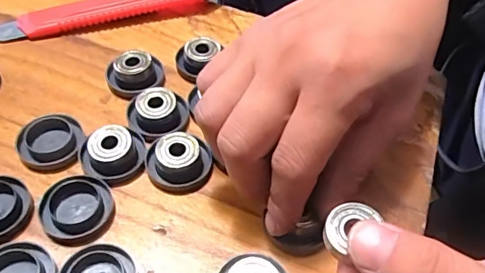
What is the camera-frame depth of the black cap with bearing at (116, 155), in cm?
23.3
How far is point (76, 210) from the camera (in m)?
0.213
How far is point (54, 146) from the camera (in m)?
0.237
